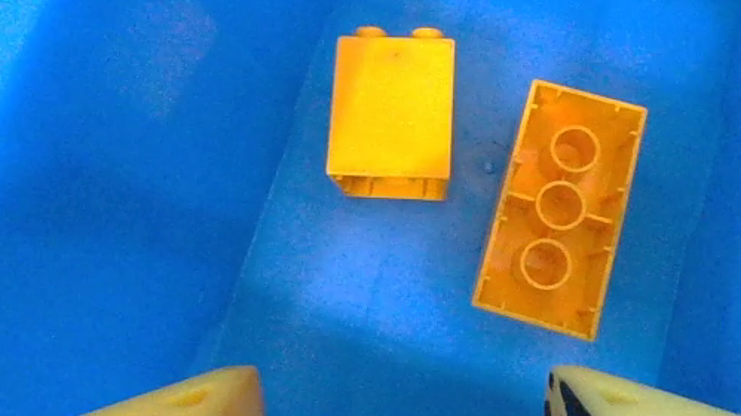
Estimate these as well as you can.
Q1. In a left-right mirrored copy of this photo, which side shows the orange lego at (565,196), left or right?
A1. left

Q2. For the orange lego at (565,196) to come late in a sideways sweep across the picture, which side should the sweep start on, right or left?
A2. left

